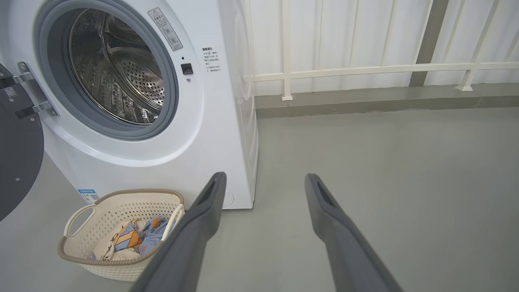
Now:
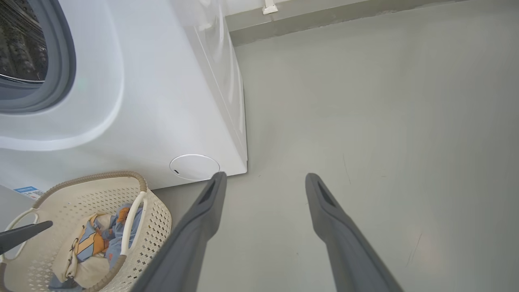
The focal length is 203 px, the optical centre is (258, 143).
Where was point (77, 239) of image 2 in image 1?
[117, 234]
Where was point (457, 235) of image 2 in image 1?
[401, 277]
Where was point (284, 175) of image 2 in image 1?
[279, 216]
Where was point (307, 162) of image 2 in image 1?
[298, 210]
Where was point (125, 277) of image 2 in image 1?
hidden
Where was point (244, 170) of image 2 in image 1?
[250, 206]
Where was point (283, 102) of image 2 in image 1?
[286, 164]
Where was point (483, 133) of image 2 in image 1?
[433, 208]
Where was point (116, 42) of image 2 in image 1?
[202, 114]
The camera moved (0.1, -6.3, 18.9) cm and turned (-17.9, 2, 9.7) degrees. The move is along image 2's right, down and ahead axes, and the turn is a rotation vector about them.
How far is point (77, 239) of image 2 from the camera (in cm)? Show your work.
In image 1: (117, 234)
Lens distortion: too large to triangulate
Depth by eye ≈ 40.1 cm
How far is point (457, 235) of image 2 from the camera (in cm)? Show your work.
In image 1: (401, 277)
Lens distortion: too large to triangulate
Depth by eye ≈ 32.9 cm
